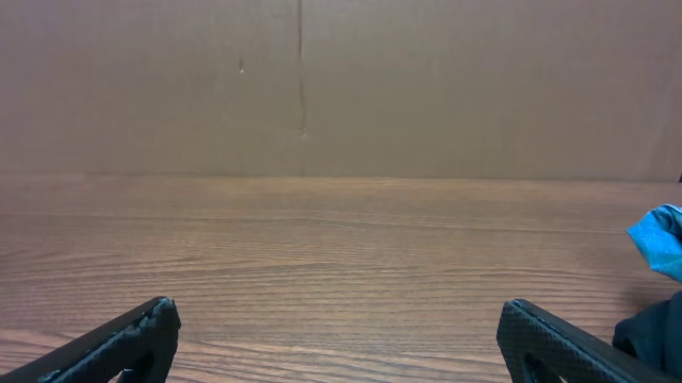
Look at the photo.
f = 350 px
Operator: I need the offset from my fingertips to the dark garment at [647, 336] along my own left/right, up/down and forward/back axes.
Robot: right: 21.5 centimeters, down: 12.1 centimeters, forward: 10.4 centimeters
